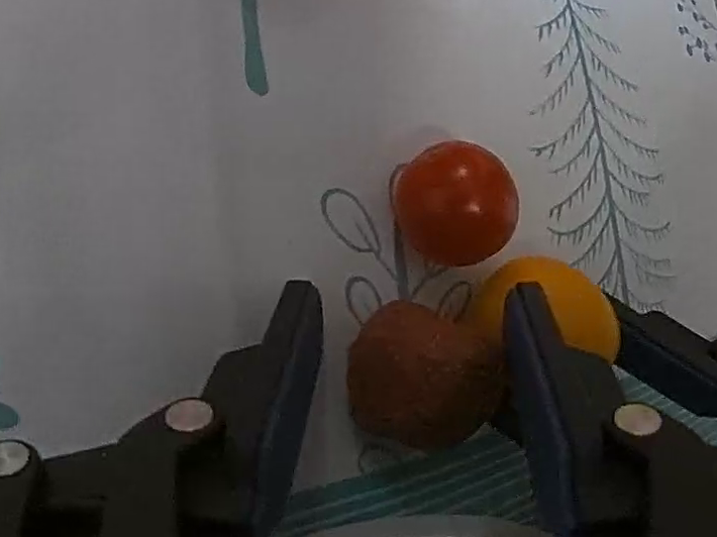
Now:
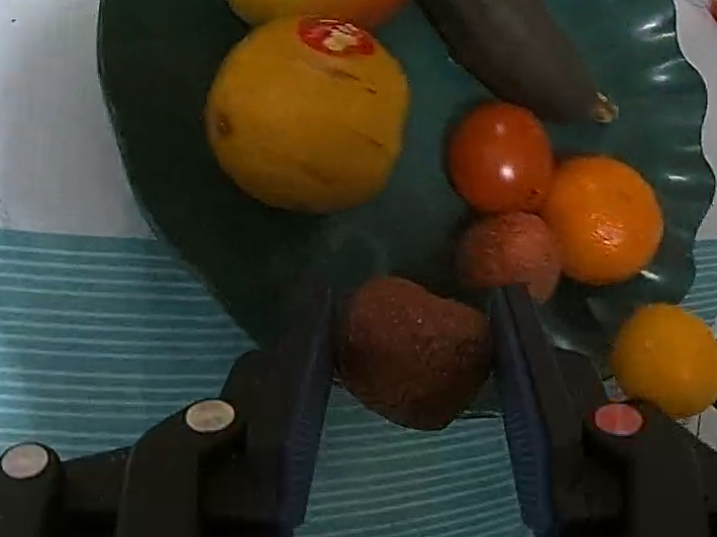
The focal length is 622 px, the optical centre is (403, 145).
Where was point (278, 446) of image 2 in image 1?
on the gripper
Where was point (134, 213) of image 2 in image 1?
out of view
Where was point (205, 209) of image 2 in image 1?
out of view
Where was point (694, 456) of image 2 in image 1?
on the gripper
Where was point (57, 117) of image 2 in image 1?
out of view
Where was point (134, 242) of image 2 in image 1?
out of view
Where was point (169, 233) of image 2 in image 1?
out of view
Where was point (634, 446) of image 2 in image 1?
on the gripper
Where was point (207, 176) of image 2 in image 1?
out of view
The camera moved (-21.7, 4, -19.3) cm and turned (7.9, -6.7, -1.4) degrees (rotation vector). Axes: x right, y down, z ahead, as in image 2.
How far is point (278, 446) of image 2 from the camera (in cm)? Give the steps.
Same point in image 1: it moves with the camera, so can't triangulate
Depth ≈ 7.5 cm
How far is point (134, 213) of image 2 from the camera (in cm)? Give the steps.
Same point in image 1: out of view, so can't triangulate
Depth ≈ 16.5 cm
